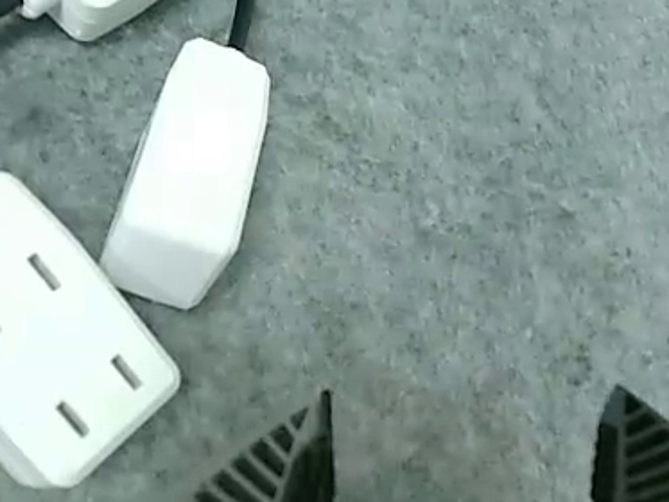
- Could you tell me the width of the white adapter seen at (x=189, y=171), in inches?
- About 0.9 in.
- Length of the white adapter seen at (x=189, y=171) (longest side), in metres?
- About 0.055 m.
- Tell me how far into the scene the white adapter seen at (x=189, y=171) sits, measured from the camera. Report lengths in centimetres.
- About 15.1 cm.
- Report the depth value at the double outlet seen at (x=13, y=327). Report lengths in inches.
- About 5.2 in.
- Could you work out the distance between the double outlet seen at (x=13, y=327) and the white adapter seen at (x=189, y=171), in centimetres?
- About 4.1 cm.
